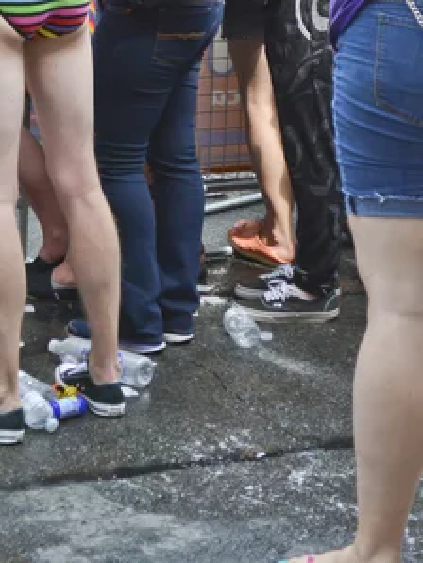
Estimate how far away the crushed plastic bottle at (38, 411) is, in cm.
786.8
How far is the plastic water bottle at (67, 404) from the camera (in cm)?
800.9
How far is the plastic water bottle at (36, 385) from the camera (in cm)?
821.4
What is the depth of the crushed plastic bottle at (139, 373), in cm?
851.0
